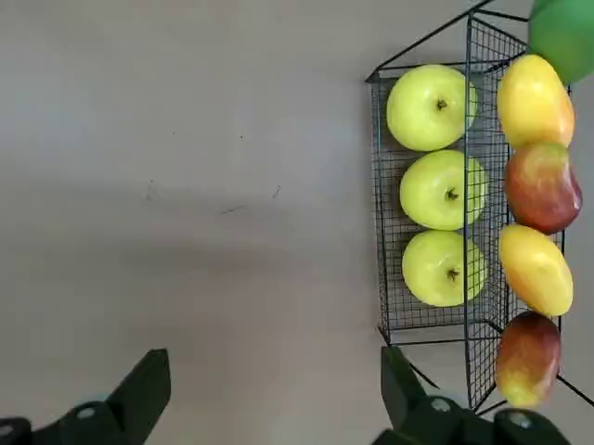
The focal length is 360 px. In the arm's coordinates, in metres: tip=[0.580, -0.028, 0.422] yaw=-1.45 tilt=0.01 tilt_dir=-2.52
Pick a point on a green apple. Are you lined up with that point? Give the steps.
Green apple: pixel (425, 113)
Going straight down, the gripper lands at: (292, 226)
Offset right in the picture ~ 0.168 m
Offset up in the picture ~ 0.153 m
Picture right, in the arm's axes = (cos(yaw), sin(yaw)) = (cos(-1.45), sin(-1.45)) = (0.121, -0.993)
Picture up, in the arm's axes = (-sin(yaw), cos(yaw)) = (0.993, 0.121)
Move = offset right * picture right + offset up * picture up = 0.168 * (0.121, -0.993) + 0.153 * (0.993, 0.121) = (0.172, -0.148) m
Goal = tip + move = (0.580, -0.028) + (0.172, -0.148) = (0.752, -0.176) m
Distance to move = sqrt(0.172**2 + (-0.148)**2) = 0.227 m
Lined up (within 0.02 m)? 0.227 >= 0.02, so no
